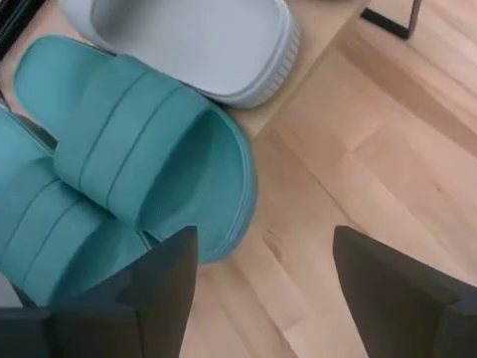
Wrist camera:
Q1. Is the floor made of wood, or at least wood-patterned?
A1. Yes, it has a wood look.

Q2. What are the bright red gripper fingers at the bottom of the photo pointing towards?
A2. The fingers are black, not red; they point up towards the footwear and wooden floor.

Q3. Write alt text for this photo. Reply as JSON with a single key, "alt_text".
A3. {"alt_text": "Teal slide sandals beside a pale grey shoe on a wooden surface, with two dark gripper fingers at the bottom edge."}

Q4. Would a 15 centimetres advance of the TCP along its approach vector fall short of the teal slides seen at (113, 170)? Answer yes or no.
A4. No

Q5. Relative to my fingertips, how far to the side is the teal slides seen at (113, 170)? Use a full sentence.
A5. Taken left-right from the claw, the teal slides seen at (113, 170) is located 9.2 centimetres to the left.

